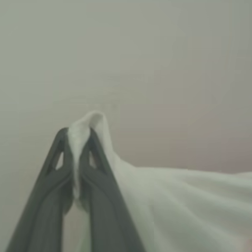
Prompt: Compute the depth of the spot at pixel (16, 21) in camera coordinates.
Response: 25.1 centimeters

Prompt: Compute the depth of the spot at pixel (152, 26) in camera coordinates.
Response: 28.4 centimeters

Prompt: Compute the depth of the spot at pixel (89, 21) in camera coordinates.
Response: 26.5 centimeters

Prompt: Compute the depth of the spot at pixel (11, 46) in camera coordinates.
Response: 25.8 centimeters

Prompt: Compute the depth of the spot at pixel (168, 67) in camera coordinates.
Response: 29.8 centimeters

